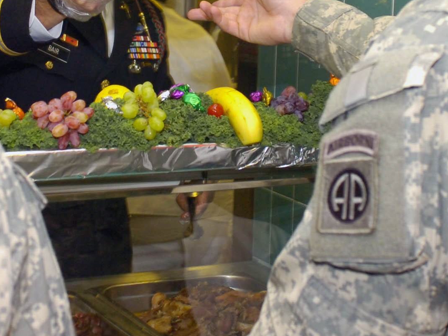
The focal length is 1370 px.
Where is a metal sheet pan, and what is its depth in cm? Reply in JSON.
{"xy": [156, 160], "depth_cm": 220.6}
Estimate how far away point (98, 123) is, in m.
2.219
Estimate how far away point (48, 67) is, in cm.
281.2
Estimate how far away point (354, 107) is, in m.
1.629
